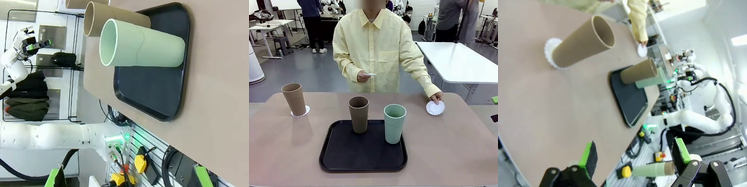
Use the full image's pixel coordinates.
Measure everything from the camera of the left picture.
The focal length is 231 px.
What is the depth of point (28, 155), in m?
4.25
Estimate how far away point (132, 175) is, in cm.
96.3
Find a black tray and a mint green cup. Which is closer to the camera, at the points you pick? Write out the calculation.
Black tray: at (162, 85), depth ≈ 53.1 cm
Mint green cup: at (142, 43), depth ≈ 39.5 cm
Comparison: 39.5 < 53.1
Answer: mint green cup
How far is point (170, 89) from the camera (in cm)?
50.1
